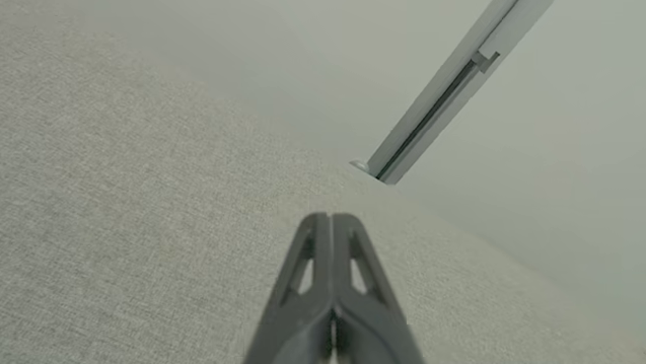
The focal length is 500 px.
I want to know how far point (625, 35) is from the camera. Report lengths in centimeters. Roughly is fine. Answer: around 68 centimeters
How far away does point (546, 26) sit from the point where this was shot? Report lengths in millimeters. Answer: around 690 millimeters
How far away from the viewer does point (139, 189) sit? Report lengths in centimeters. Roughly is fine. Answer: around 28 centimeters
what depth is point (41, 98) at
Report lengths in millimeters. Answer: around 292 millimeters
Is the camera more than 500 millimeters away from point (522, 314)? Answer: no
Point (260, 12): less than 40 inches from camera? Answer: yes
